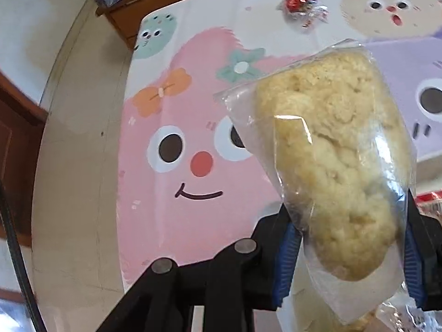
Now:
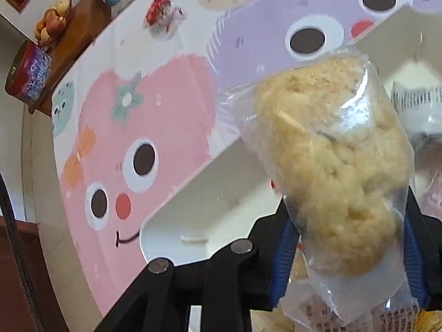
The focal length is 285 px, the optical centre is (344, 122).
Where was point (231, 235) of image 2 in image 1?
hidden
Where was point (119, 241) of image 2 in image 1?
[181, 193]
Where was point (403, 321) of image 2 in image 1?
out of view
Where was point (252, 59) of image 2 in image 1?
hidden
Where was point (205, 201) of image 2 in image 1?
hidden
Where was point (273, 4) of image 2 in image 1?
[412, 53]
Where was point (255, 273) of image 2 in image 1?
on the gripper
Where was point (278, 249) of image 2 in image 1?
on the gripper
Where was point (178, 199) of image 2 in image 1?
hidden
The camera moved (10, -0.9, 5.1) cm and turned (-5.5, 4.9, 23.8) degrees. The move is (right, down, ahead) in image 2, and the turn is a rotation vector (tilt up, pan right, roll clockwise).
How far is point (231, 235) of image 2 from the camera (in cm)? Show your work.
Match in image 1: hidden, so can't triangulate
Depth by eye ≈ 24.3 cm
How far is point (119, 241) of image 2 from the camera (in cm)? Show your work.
Match in image 1: (181, 193)
Lens distortion: too large to triangulate
Depth by eye ≈ 25.0 cm
